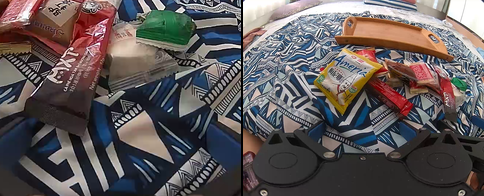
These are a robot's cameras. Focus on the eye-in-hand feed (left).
Q: I'd like to know the distance between the surface at (200,25) and the surface at (174,124). Reply in plain English.
A: Between the surface at (200,25) and the surface at (174,124), the distance is 10.9 centimetres.
Q: Could you check if the surface at (129,124) is closer to the camera than 9 centimetres?
A: Nope.
Q: Along the viewing direction, how far away is the surface at (200,25)? Reply in plain English.
A: The estimated depth of the surface at (200,25) from the camera is 22.2 centimetres.
